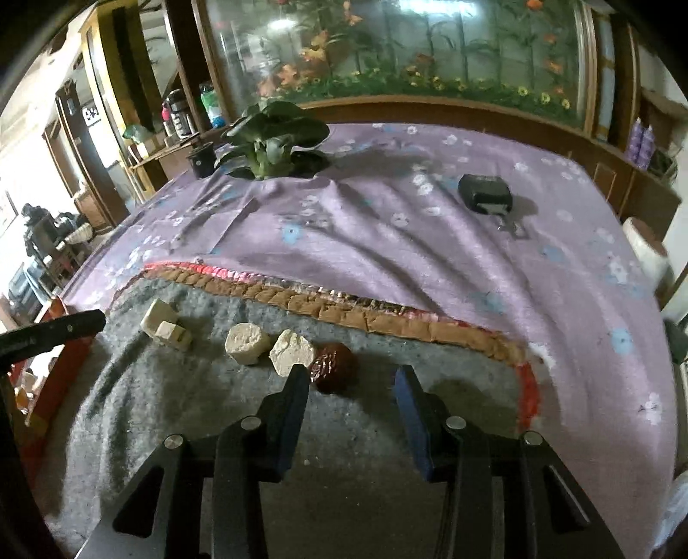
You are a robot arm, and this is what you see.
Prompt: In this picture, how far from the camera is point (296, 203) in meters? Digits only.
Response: 0.276

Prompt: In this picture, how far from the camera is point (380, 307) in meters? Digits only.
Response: 0.159

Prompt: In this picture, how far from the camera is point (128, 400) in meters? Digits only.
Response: 0.144

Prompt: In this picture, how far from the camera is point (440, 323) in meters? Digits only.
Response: 0.141

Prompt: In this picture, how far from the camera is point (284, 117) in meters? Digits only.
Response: 0.262

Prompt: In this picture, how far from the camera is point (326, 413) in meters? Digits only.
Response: 0.130

